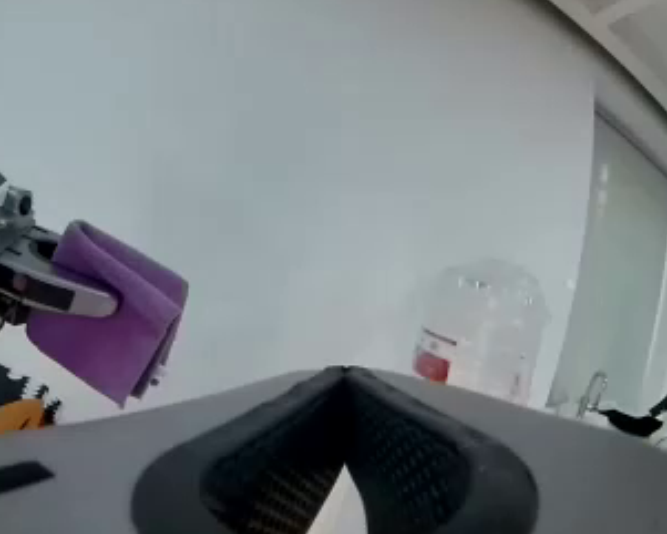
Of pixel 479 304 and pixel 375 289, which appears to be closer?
pixel 479 304

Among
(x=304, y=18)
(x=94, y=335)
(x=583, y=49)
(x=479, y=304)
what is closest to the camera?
(x=94, y=335)

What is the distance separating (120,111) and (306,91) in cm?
57.6

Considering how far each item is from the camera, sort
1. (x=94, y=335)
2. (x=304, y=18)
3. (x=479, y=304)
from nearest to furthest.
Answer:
(x=94, y=335), (x=479, y=304), (x=304, y=18)

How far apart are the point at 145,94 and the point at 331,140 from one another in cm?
59.3

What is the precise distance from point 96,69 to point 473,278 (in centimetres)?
119.8

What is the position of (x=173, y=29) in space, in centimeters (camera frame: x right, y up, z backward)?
(-52.0, 71.9, -83.2)

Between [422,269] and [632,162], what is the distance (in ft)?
6.32

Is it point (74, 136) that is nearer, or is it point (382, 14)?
point (74, 136)

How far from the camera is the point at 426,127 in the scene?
1.07m

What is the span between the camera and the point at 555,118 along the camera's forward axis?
4.060 feet

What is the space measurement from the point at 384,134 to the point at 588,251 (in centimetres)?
139.1

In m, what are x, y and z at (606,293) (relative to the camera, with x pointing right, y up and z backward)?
(1.594, -0.219, -1.642)

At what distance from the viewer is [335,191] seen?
3.333ft

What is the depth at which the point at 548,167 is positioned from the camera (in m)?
1.24

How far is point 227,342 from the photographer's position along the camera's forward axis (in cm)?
97.8

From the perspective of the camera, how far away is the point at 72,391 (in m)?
0.87

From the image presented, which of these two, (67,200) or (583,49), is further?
(583,49)

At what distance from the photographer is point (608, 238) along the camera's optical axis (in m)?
1.62

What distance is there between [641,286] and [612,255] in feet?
1.67

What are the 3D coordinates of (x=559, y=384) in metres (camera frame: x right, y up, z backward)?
(1.152, -0.654, -1.523)

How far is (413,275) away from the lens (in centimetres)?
111.2

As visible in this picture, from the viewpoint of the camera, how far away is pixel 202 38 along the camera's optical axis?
0.86 metres
